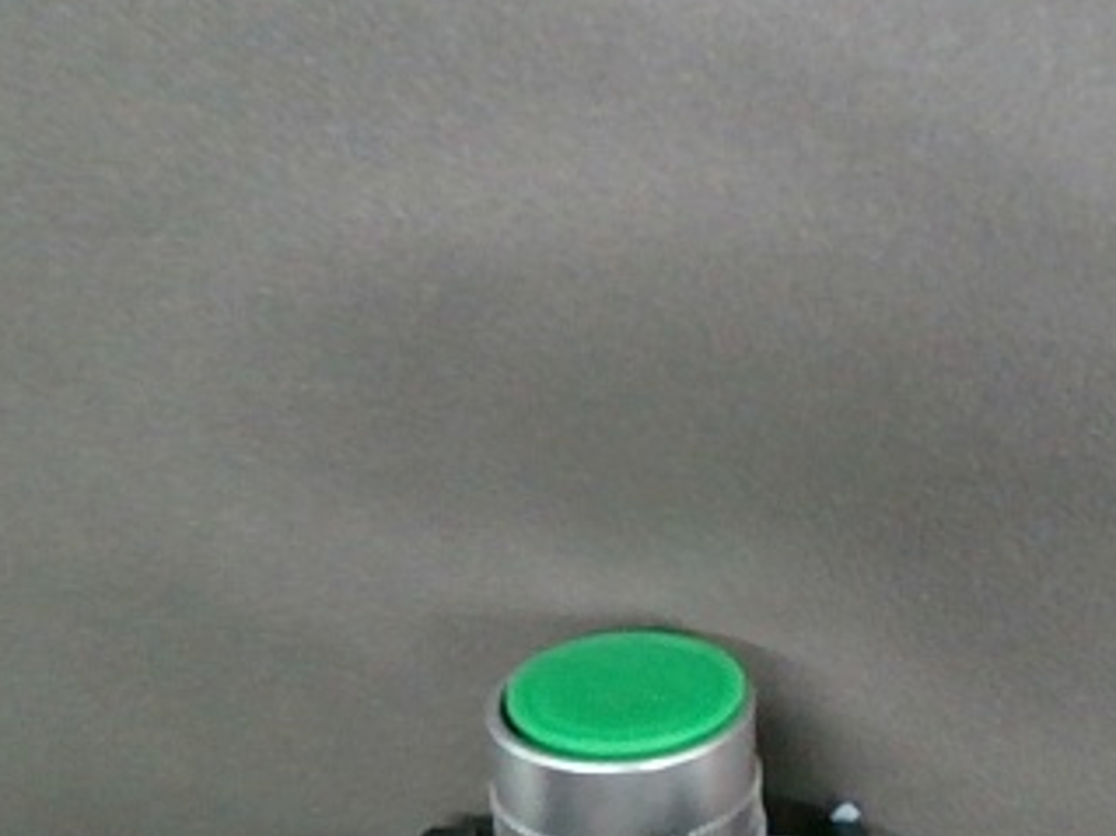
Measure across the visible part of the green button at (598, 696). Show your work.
Real size ~ 2.4 cm
Edge pixels: (505, 696), (743, 696)
Size in pixels = 743 - 505 = 238 px
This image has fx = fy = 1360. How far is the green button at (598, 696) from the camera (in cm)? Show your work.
Depth = focal length * real size / size in pixels = 1360 * 2.4 / 238 = 13.7 cm
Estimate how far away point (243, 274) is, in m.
0.141
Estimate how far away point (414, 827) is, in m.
0.161
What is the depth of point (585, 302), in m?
0.138
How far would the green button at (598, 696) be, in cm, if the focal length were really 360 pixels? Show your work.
Depth = focal length * real size / size in pixels = 360 * 2.4 / 238 = 3.6 cm
